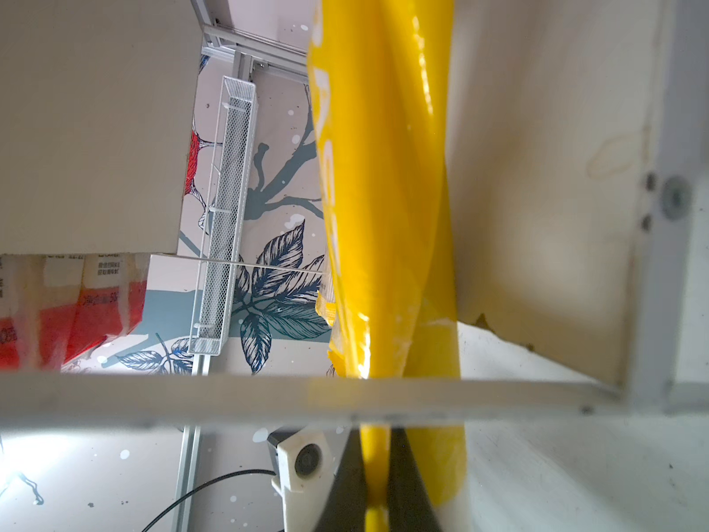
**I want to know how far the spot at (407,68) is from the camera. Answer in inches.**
The camera is 2.7 in from the spot at (407,68).

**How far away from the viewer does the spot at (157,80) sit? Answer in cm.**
I'd say 22.0 cm.

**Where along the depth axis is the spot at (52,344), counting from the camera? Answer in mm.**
Roughly 163 mm.

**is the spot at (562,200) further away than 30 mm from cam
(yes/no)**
Yes

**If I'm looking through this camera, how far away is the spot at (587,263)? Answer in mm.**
Its depth is about 59 mm.

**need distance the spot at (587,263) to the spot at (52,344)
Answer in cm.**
approx 22.9 cm

